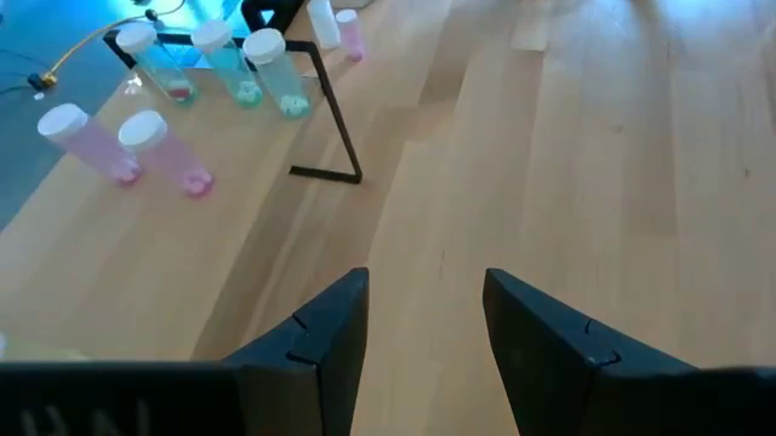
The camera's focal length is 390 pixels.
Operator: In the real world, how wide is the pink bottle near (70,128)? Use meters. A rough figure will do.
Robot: 0.03 m
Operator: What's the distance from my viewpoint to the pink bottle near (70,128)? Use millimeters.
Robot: 247 mm
